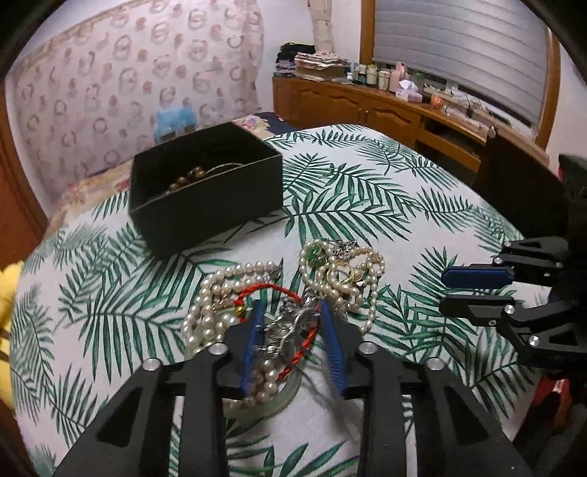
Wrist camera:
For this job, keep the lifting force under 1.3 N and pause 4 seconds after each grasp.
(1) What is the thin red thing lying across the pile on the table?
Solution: It looks like a red cord or string, curving over the pile of jewellery.
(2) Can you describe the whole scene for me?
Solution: A table covered with a white cloth printed with green leaves holds a pile of pearl-like beads and other jewellery, with an open black box behind it. Black gripper parts with blue tips reach in from the bottom, and another dark mechanical arm comes in from the right. Behind the table are a patterned curtain, a wooden cabinet with things on top and a window with a blind.
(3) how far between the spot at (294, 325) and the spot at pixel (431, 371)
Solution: 7.9 cm
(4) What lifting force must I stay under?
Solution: You must stay under 1.3 N.
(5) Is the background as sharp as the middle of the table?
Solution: No, the background looks softer and blurrier than the middle of the table.
